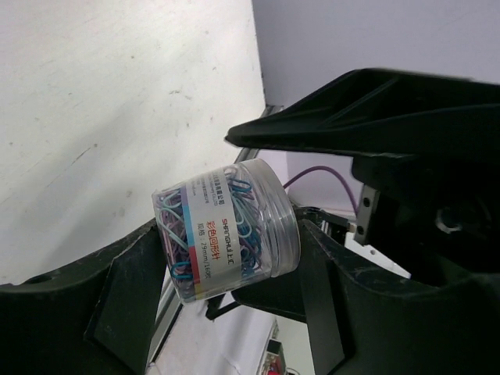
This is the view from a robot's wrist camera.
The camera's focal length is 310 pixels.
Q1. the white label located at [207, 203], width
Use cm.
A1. 1.9 centimetres

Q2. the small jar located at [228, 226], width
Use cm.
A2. 5.5 centimetres

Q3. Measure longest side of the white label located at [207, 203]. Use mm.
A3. 49 millimetres

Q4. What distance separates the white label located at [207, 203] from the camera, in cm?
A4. 12.3 centimetres

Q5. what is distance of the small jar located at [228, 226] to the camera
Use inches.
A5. 4.8 inches

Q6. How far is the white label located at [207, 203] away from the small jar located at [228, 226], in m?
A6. 0.013 metres

